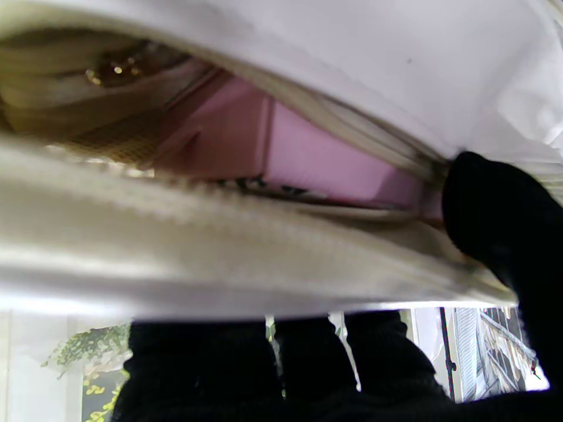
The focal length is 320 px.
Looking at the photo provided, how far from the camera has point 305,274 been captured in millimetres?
68

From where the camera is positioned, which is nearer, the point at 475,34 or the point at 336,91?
the point at 336,91

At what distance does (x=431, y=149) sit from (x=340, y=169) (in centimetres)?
2.9

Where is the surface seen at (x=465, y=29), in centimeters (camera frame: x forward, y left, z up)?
(9.4, -5.7, 5.6)

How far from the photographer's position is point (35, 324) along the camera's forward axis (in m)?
0.51

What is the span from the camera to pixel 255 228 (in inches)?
2.44

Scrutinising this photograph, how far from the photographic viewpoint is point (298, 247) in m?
0.07

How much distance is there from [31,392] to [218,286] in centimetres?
63.1

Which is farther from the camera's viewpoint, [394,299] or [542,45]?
[542,45]

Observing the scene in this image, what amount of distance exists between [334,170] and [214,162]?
1.03 inches

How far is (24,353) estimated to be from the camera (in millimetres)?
502

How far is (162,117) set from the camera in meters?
0.07

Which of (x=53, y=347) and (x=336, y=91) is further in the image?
(x=53, y=347)

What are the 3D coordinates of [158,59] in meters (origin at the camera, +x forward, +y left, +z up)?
(0.063, 0.024, 0.029)

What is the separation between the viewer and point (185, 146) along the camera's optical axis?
2.78 inches

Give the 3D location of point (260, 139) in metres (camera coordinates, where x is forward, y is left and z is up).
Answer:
(0.062, 0.004, 0.014)

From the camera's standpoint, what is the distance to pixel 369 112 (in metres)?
0.07

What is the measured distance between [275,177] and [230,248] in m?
0.02

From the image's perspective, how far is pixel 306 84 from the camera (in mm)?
63

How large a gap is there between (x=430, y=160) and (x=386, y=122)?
2.0 cm

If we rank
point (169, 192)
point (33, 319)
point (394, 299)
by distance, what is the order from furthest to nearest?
point (33, 319)
point (394, 299)
point (169, 192)

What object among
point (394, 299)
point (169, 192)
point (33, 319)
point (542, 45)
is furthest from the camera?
point (33, 319)
